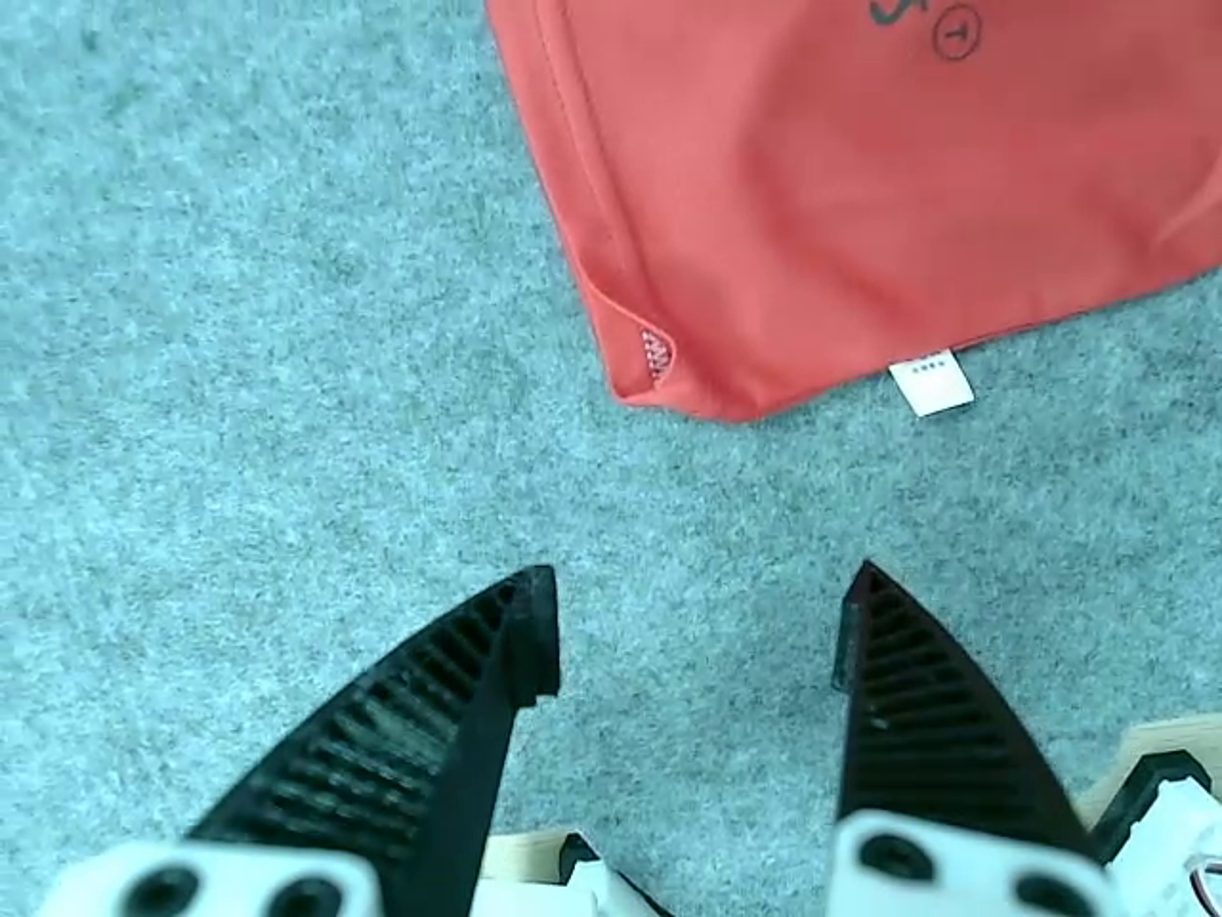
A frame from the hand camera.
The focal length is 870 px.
For this image, determine the depth of the small white tag. Answer in centimeters. No need to be exact. -> 22
